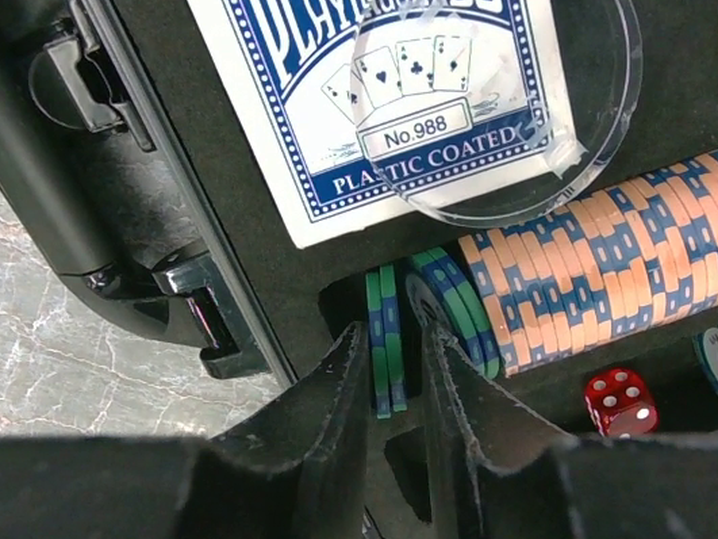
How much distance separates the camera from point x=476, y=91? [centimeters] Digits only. 11.6
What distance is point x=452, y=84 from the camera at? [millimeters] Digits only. 116
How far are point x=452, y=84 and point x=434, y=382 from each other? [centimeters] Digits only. 5.8
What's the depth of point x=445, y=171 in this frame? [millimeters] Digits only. 123
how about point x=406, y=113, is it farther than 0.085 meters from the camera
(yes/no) Yes
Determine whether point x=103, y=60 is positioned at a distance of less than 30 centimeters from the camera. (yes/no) Yes
